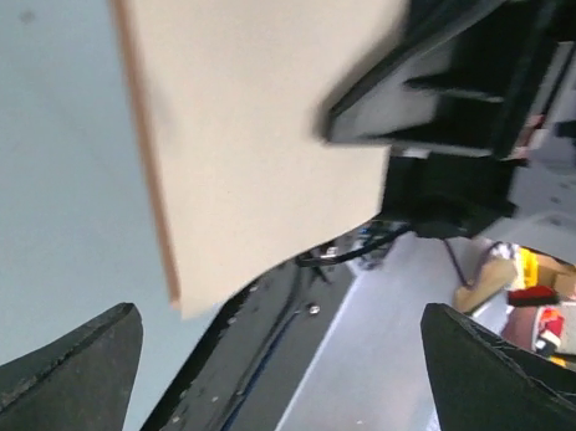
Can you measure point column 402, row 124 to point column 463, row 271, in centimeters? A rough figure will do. The distance is about 65cm.
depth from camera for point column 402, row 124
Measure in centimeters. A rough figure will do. It's roughly 21cm from the lens.
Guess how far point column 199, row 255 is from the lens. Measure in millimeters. Somewhere near 178mm.
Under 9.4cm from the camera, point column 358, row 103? No
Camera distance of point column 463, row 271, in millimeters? Somewhere near 812mm.
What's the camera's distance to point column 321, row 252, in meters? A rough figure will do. It's about 0.49m away.
